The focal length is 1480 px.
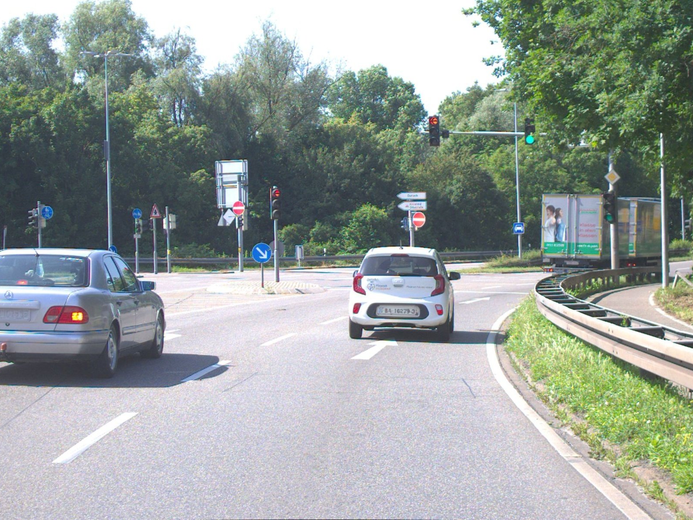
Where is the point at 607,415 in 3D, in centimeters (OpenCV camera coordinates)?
(219, 130, 1250)

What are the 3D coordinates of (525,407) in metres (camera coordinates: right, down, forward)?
(1.75, 1.44, 14.56)

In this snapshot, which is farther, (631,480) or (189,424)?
(189,424)

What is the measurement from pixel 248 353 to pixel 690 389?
11.1m

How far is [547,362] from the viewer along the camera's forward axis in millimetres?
18094

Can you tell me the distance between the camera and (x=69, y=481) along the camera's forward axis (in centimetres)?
957

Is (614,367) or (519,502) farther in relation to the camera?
(614,367)

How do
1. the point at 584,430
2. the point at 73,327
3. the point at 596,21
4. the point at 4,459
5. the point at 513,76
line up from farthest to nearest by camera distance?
the point at 513,76, the point at 596,21, the point at 73,327, the point at 584,430, the point at 4,459

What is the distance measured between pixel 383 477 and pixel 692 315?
20.7 m

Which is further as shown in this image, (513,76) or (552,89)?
(513,76)

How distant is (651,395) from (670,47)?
1022 centimetres

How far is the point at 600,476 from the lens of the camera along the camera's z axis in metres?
10.2

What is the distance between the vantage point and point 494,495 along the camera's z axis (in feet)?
31.0

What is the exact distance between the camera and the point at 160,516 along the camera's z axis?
8402 millimetres

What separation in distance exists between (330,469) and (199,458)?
45.3 inches

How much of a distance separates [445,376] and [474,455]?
6.91 meters

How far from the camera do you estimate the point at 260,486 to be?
9544 millimetres

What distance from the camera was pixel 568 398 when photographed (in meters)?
13.8

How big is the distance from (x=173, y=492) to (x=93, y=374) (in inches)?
248

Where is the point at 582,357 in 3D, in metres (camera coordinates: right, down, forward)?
(2.60, 1.06, 16.39)

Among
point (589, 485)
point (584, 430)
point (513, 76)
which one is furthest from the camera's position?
point (513, 76)

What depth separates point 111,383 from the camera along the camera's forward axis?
15.7 meters

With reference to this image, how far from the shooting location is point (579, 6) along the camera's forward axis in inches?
964
